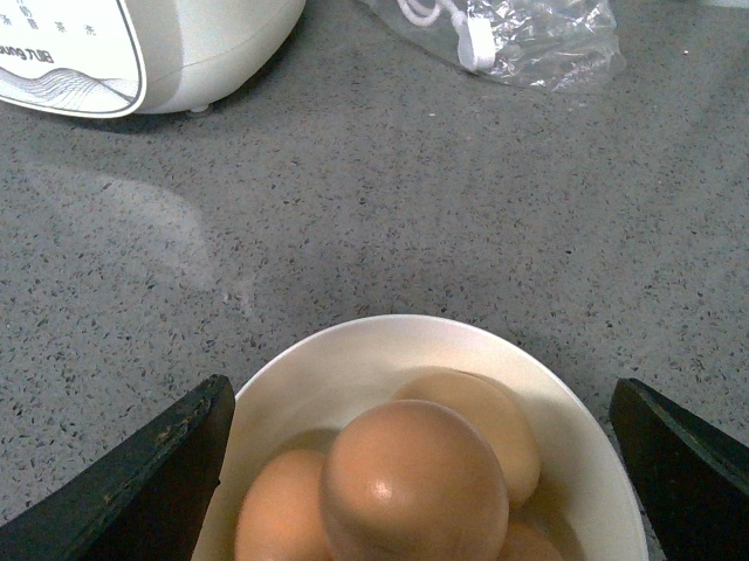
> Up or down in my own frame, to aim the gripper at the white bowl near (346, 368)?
Down.
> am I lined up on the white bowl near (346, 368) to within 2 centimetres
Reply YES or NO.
NO.
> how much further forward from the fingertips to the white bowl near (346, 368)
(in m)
0.045 metres.
